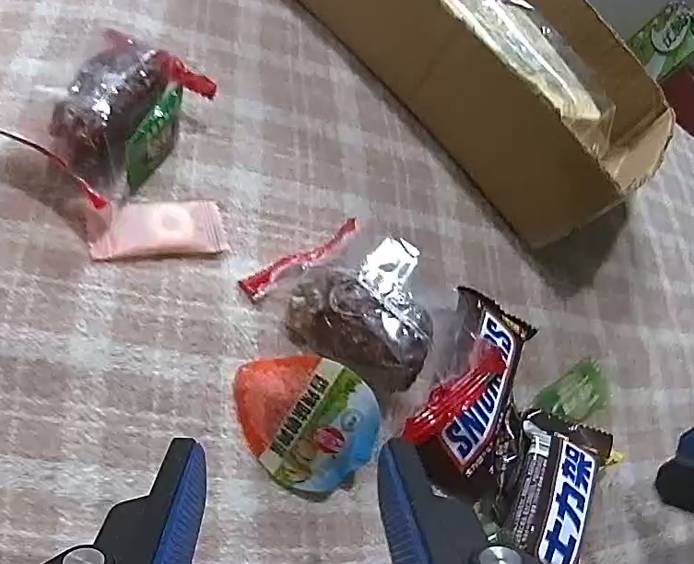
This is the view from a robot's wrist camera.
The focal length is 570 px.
Along the camera's viewing axis, pixel (188, 467) is 10.6 cm out.
As the crow flies, pixel (188, 467) to pixel (565, 494) is 14.4 cm.
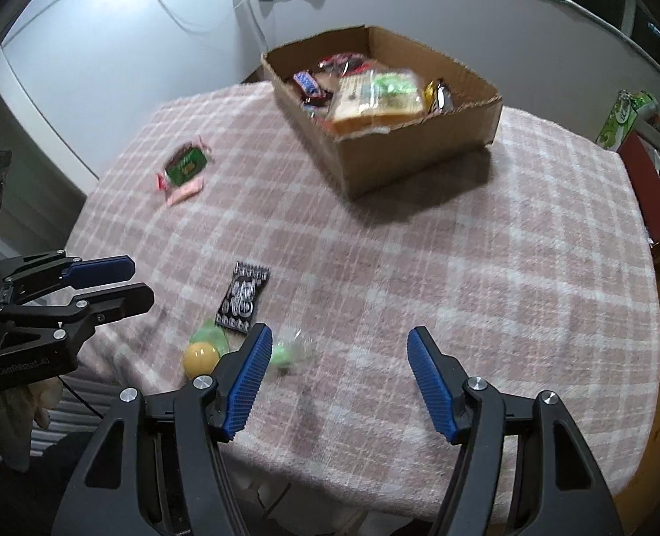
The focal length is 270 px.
Along the camera's viewing axis, pixel (138, 125) is 38.6 cm out.
As the crow flies, pixel (371, 265) to pixel (267, 469) is 15.7 cm.
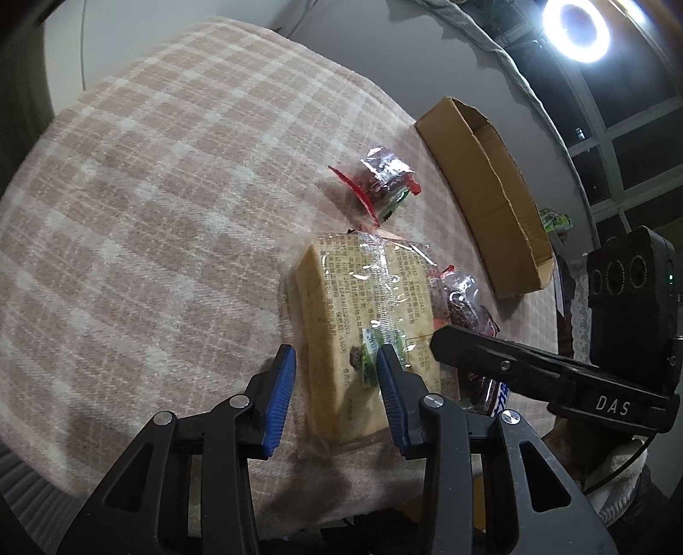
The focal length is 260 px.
Along the camera's viewing axis, pixel (138, 134) is 11.3 cm out.
As the crow flies, pixel (418, 410) to pixel (468, 207) is 26.9 cm.
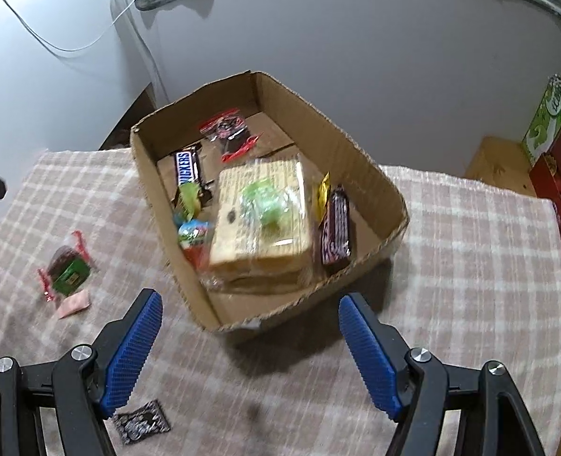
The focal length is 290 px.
Along the camera's viewing axis, pixel (79, 403) is 4.8 cm out.
As the crow flies, pixel (158, 32) to pixel (267, 429) is 82.1 cm.
